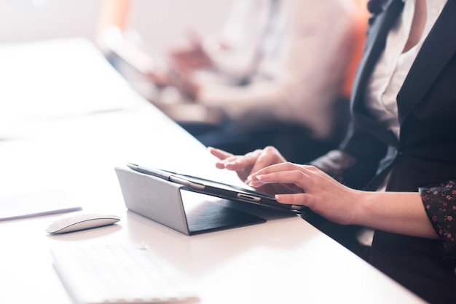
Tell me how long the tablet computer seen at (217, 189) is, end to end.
0.23 metres
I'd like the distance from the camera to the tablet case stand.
1.19 metres
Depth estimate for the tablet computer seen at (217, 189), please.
1.22 metres
